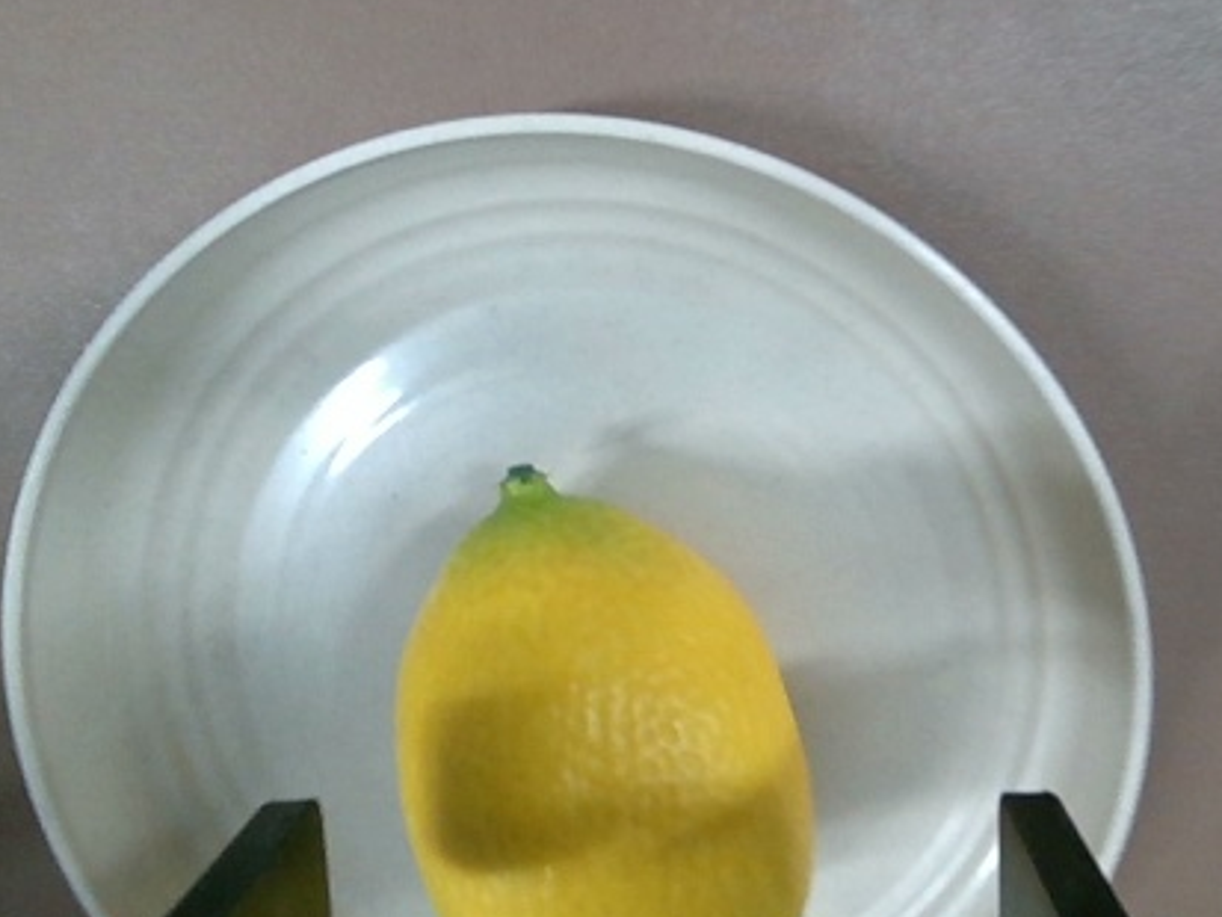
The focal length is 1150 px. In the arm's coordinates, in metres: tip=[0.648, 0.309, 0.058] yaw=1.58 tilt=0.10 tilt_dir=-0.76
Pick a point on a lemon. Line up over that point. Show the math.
Lemon: at (605, 788)
Where the gripper would land: (665, 811)
Offset right in the picture ≈ -0.007 m
Offset up in the picture ≈ 0.006 m
Picture right, in the arm's axes = (cos(yaw), sin(yaw)) = (cos(1.58), sin(1.58)) = (-0.009, 1.000)
Picture up, in the arm's axes = (-sin(yaw), cos(yaw)) = (-1.000, -0.009)
Move = offset right × picture right + offset up × picture up = -0.007 × (-0.009, 1.000) + 0.006 × (-1.000, -0.009) = (-0.006, -0.007) m
Goal = tip + move = (0.648, 0.309) + (-0.006, -0.007) = (0.642, 0.302) m
Length of the move = √((-0.006)² + (-0.007)²) = 0.009 m
Lined up to begin with (within 0.02 m)? 0.009 < 0.02, so yes
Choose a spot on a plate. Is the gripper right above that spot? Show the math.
Plate: at (637, 309)
Where the gripper would land: (665, 811)
Offset right in the picture ≈ -0.008 m
Offset up in the picture ≈ 0.066 m
Picture right, in the arm's axes = (cos(yaw), sin(yaw)) = (cos(1.58), sin(1.58)) = (-0.009, 1.000)
Picture up, in the arm's axes = (-sin(yaw), cos(yaw)) = (-1.000, -0.009)
Move = offset right × picture right + offset up × picture up = -0.008 × (-0.009, 1.000) + 0.066 × (-1.000, -0.009) = (-0.066, -0.009) m
Goal = tip + move = (0.648, 0.309) + (-0.066, -0.009) = (0.582, 0.300) m
Length of the move = √((-0.066)² + (-0.009)²) = 0.067 m
Lined up (within 0.02 m)? 0.067 ≥ 0.02, so no
